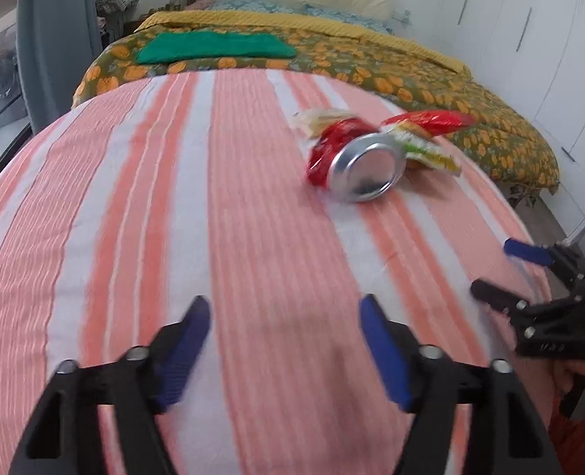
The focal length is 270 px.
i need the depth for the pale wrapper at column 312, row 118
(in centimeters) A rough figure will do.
Around 25 cm.
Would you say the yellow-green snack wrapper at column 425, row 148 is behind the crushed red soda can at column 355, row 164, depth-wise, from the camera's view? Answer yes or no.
Yes.
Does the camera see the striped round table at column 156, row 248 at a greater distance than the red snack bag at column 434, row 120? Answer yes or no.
No.
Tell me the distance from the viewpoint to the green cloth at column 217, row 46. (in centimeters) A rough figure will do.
Around 46 cm.
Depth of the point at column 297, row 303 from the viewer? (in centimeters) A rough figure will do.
Around 15 cm.
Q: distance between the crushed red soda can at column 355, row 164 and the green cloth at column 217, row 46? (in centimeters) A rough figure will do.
Around 51 cm.
